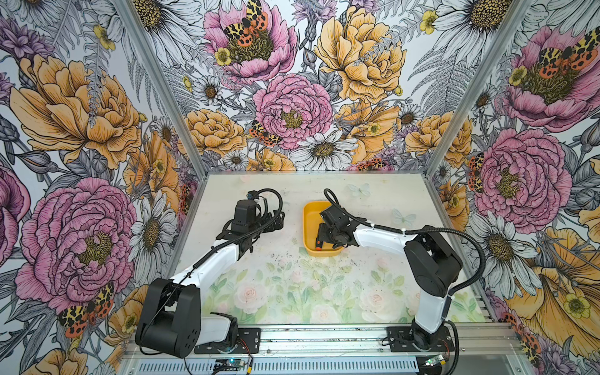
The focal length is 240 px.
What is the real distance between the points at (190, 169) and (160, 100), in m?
0.340
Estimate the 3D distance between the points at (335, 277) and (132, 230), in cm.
71.1
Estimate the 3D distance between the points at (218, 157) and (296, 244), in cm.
61.2
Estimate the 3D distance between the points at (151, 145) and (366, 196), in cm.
91.9
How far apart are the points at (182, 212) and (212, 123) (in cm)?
42.5
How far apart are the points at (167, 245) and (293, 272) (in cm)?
52.7
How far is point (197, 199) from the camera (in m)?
1.195
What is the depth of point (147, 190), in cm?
84.4
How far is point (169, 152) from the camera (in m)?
0.984
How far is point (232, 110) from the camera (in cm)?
101.2
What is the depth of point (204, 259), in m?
0.529
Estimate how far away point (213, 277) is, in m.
0.527
